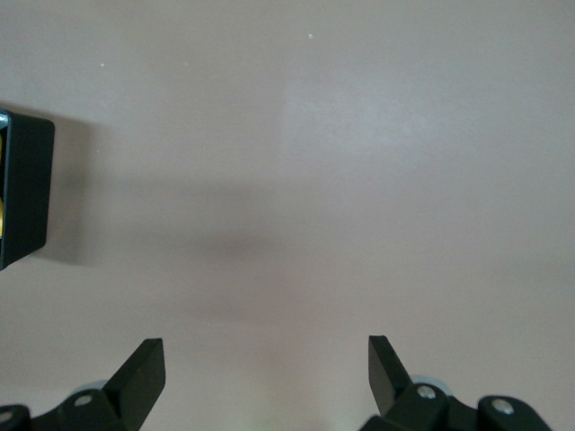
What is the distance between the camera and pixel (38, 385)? I'd say 26.1 in.
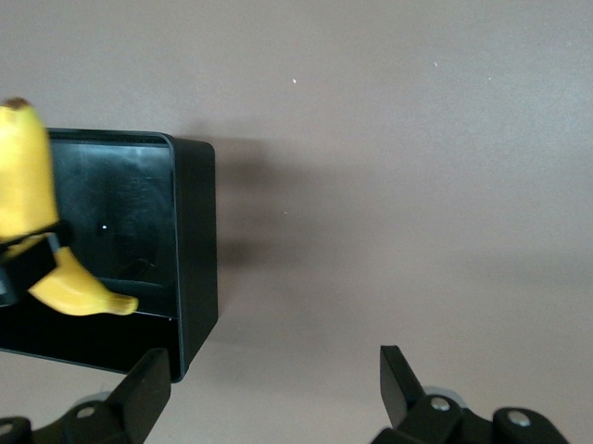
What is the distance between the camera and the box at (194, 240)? I'd say 13.6 in.
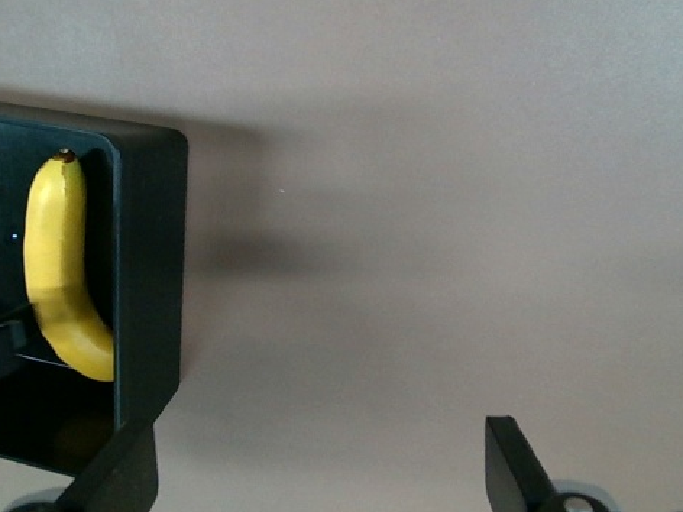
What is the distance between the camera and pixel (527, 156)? I'd say 14.2 in.
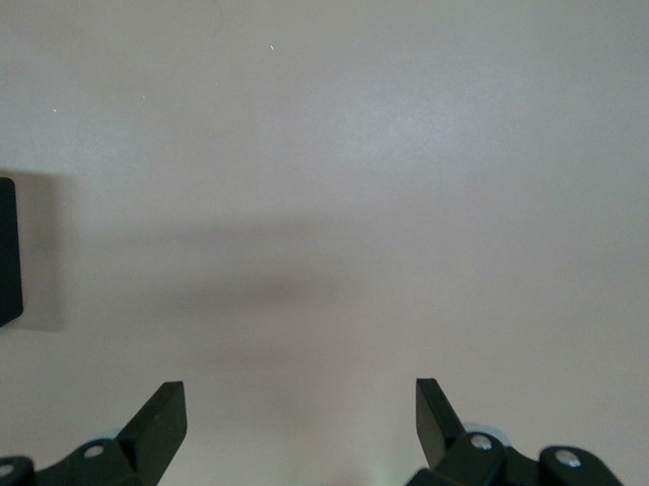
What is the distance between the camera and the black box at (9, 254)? I'd say 23.0 in.
